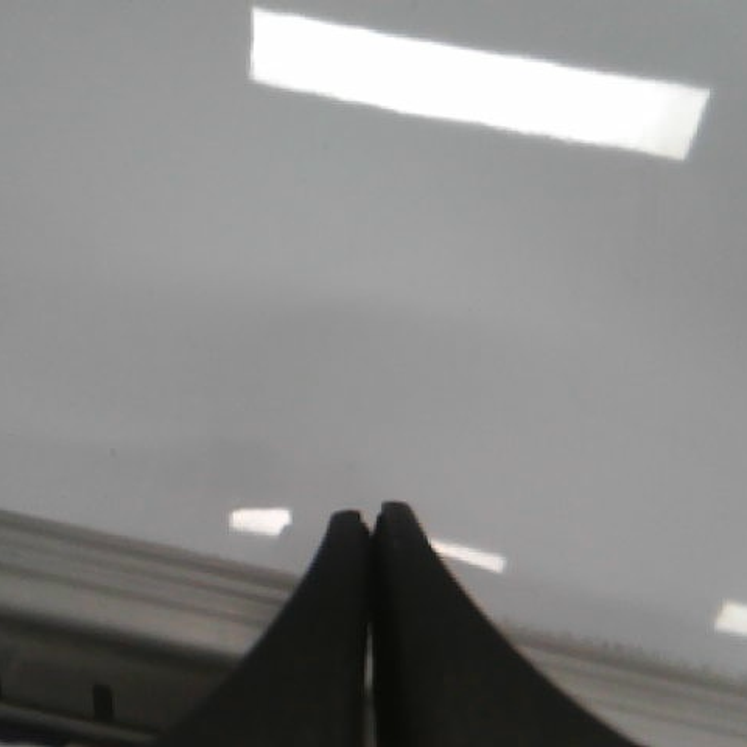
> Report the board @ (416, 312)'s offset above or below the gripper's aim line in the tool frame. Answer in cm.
Up 2.2 cm
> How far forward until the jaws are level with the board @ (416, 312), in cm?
Approximately 6.0 cm
